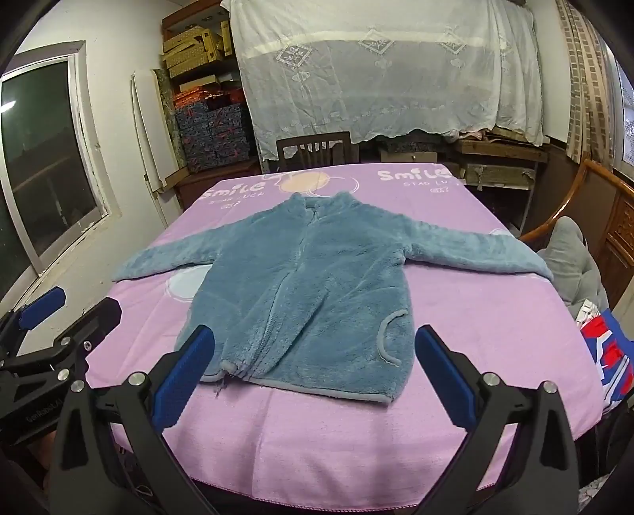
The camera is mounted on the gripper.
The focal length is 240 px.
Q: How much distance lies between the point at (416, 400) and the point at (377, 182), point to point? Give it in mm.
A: I'd say 619 millimetres.
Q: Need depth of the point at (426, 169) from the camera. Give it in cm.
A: Looks like 73.8 centimetres.
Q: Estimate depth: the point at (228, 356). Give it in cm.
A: About 23.6 centimetres from the camera.
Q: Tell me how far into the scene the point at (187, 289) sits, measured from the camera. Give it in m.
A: The camera is 0.401 metres from the point at (187, 289).
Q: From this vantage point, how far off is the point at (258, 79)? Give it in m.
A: 1.019 metres from the camera.
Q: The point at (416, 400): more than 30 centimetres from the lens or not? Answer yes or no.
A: no
